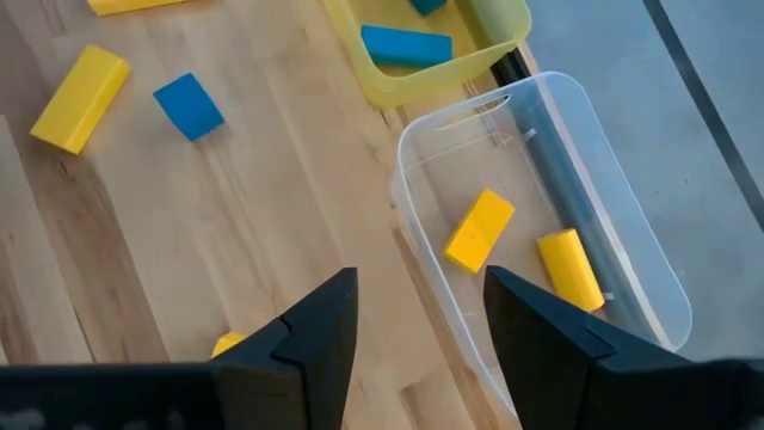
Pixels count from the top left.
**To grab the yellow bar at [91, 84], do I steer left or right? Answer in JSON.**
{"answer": "left"}

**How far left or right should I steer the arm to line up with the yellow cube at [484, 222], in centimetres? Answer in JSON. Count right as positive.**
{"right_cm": 6.2}

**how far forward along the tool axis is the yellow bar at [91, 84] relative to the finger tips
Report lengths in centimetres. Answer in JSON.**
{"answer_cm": 19.1}

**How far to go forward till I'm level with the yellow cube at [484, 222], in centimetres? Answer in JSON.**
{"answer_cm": 18.4}

